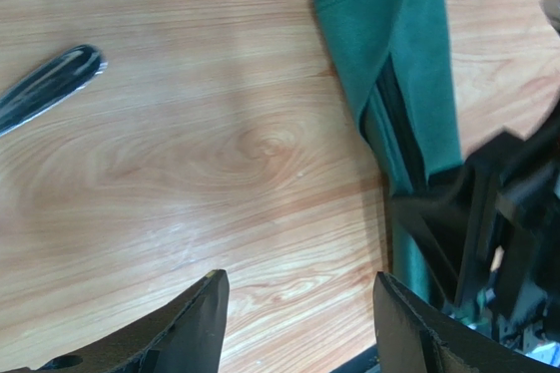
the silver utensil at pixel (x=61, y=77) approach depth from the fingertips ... 3.0 in
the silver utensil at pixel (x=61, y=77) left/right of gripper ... Left
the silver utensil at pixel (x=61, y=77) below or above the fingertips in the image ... Above
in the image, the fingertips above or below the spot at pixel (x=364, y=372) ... Above
